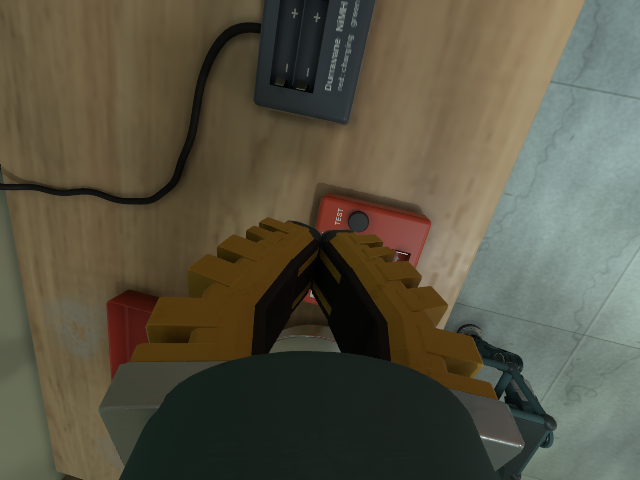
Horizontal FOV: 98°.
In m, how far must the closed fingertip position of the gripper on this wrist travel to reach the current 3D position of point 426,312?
0.05

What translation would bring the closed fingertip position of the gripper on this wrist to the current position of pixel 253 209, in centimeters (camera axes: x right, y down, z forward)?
(-5.7, -3.9, 12.9)

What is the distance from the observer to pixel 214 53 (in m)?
0.21

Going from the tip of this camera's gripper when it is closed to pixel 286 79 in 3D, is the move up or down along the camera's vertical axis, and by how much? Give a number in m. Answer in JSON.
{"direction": "up", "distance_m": 0.122}

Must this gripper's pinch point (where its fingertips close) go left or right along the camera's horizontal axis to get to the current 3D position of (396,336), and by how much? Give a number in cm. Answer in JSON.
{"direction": "right", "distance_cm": 2.2}

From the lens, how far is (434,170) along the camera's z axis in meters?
0.22

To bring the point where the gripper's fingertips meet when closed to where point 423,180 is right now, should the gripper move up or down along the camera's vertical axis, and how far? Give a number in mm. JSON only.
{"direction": "up", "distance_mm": 59}

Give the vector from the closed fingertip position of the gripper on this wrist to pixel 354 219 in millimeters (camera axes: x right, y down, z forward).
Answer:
(28, -28, 92)

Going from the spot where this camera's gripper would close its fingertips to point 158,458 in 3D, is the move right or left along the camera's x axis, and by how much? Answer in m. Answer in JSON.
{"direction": "left", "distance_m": 0.020}

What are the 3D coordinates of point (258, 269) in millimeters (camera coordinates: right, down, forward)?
(-19, 9, 85)

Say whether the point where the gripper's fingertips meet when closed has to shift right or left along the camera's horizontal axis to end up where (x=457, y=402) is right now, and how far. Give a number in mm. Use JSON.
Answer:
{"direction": "right", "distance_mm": 26}

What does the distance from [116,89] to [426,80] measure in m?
0.25

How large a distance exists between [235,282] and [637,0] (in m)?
1.32

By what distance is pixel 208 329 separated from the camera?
0.211 ft

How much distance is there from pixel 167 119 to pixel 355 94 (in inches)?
6.16

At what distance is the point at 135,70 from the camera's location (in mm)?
224

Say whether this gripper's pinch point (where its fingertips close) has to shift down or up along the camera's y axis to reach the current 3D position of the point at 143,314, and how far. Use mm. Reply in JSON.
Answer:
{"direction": "down", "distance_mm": 67}

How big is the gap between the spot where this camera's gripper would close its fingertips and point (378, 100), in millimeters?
152

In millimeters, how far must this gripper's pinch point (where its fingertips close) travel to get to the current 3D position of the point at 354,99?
141

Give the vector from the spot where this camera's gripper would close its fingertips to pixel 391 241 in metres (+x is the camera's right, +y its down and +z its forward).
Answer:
(0.057, -0.011, 0.098)
